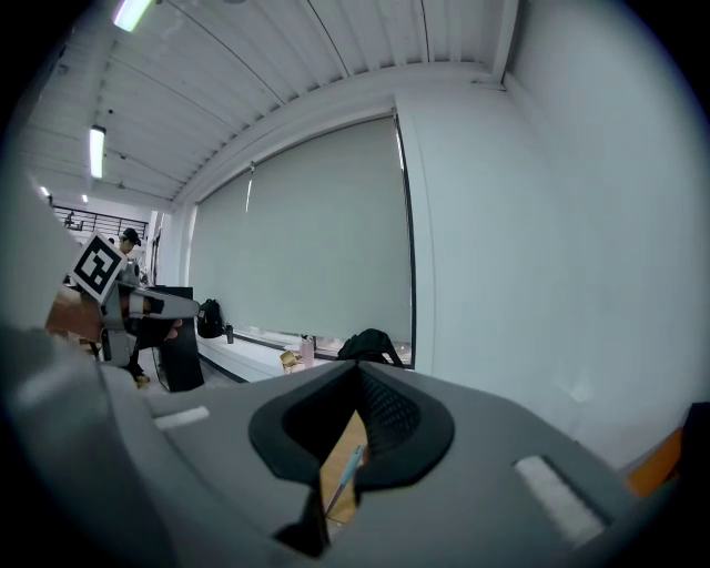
Let me know the depth of pixel <348, 280>.
Answer:
124 centimeters.
pixel <303, 159> further than 200 centimeters from cam
Write 1 for yes and 0 for no.
Answer:
0
How much distance separates the camera from pixel <260, 162>?
Answer:
It's 164 centimeters away.
what depth is pixel <353, 430> at
Answer:
54 centimeters or so.
Tell me how far into the scene pixel <497, 326> sits, measured from the camera.
Answer:
I'd estimate 71 centimeters.
Pixel <260, 162> and pixel <354, 214>: distance?
Answer:
About 156 centimeters, straight-line.
